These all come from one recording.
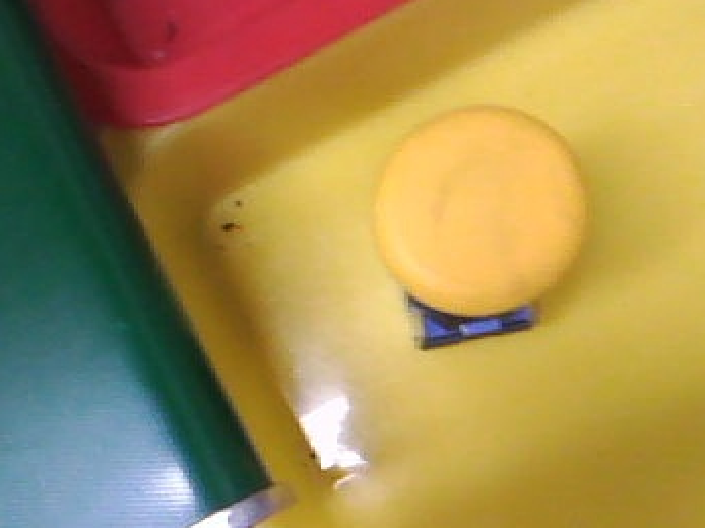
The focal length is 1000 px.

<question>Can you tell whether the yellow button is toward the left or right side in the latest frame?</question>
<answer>right</answer>
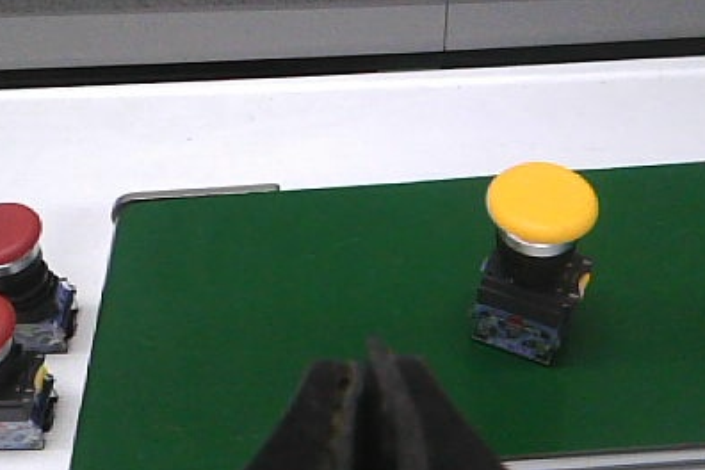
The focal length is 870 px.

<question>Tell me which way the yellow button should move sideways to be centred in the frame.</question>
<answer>left</answer>
